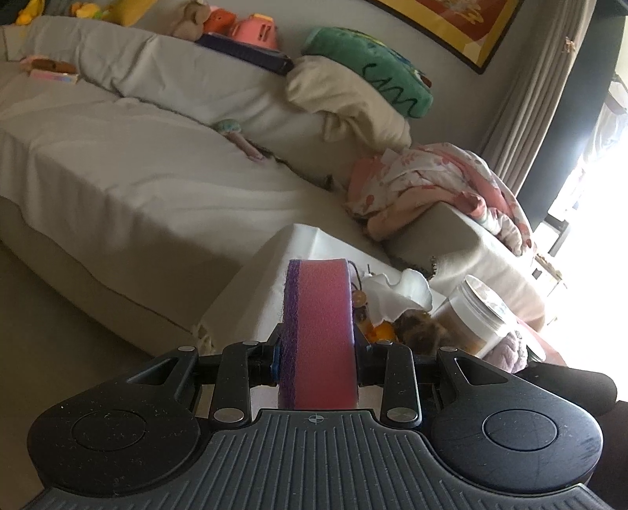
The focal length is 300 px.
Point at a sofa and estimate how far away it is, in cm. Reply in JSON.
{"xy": [118, 169], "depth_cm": 43.5}
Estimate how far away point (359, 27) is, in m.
0.922
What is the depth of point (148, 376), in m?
0.079
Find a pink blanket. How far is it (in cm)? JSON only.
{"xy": [432, 188], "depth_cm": 66.6}
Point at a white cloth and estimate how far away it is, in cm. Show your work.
Location: (397, 290)
Edges: (367, 301), (429, 286)
Size in pixels = sqrt((429 - 367)**2 + (301 - 286)**2) = 64 px
True size ~ 6.4 cm
Depth = focal length * true size / size in pixels = 300 * 6.4 / 64 = 30.0 cm
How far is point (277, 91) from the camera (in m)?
0.859
